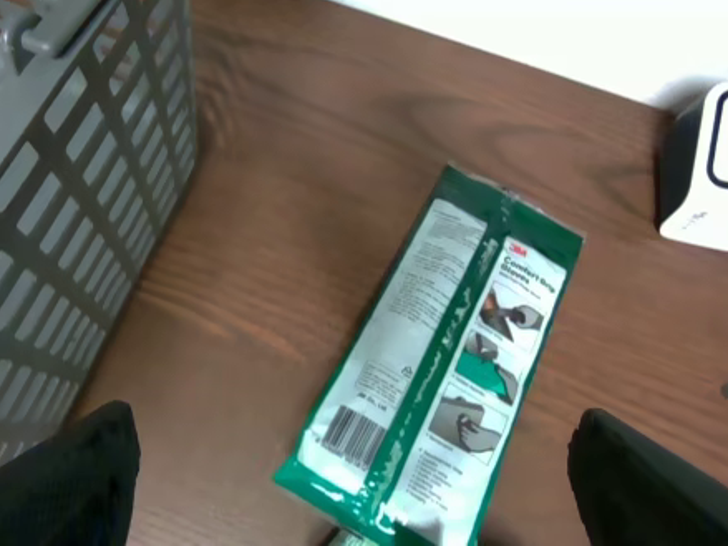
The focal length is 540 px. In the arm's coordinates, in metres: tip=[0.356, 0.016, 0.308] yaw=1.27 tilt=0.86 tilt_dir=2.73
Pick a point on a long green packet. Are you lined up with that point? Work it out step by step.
Long green packet: pixel (400, 448)
Spot straight below the gripper: (296, 464)
Offset right in the image ≈ 0.070 m
Offset up in the image ≈ 0.010 m
Image right, in the arm's axes = (cos(yaw), sin(yaw)) = (cos(1.27), sin(1.27)) = (0.296, 0.955)
Image up, in the arm's axes = (-sin(yaw), cos(yaw)) = (-0.955, 0.296)
Move = offset right * image right + offset up * image up = 0.070 * (0.296, 0.955) + 0.010 * (-0.955, 0.296) = (0.011, 0.070) m
Target = tip + move = (0.356, 0.016) + (0.011, 0.070) = (0.367, 0.086) m
Distance to move = sqrt(0.011^2 + 0.070^2) = 0.071 m
Lined up (within 0.02 m)? 0.071 >= 0.02, so no
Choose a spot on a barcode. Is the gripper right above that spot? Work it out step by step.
Barcode: pixel (352, 438)
Spot straight below the gripper: (296, 464)
Offset right in the image ≈ 0.037 m
Offset up in the image ≈ 0.017 m
Image right, in the arm's axes = (cos(yaw), sin(yaw)) = (cos(1.27), sin(1.27)) = (0.296, 0.955)
Image up, in the arm's axes = (-sin(yaw), cos(yaw)) = (-0.955, 0.296)
Move = offset right * image right + offset up * image up = 0.037 * (0.296, 0.955) + 0.017 * (-0.955, 0.296) = (-0.005, 0.040) m
Target = tip + move = (0.356, 0.016) + (-0.005, 0.040) = (0.351, 0.056) m
Distance to move = sqrt((-0.005)^2 + 0.040^2) = 0.040 m
Lined up (within 0.02 m)? 0.040 >= 0.02, so no
